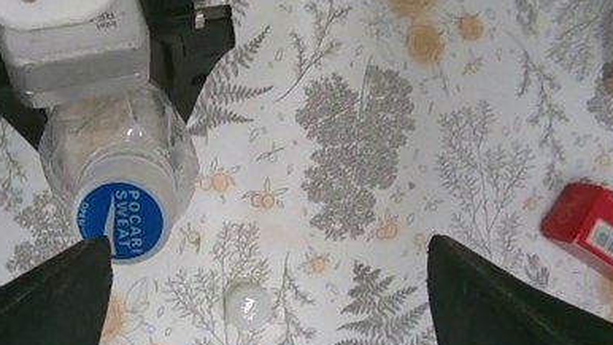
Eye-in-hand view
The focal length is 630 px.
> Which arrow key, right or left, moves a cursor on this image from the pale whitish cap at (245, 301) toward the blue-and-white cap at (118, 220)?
left
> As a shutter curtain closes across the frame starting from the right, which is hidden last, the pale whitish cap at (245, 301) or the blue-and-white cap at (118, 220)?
the blue-and-white cap
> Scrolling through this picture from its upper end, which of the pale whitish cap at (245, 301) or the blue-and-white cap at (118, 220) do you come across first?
the blue-and-white cap
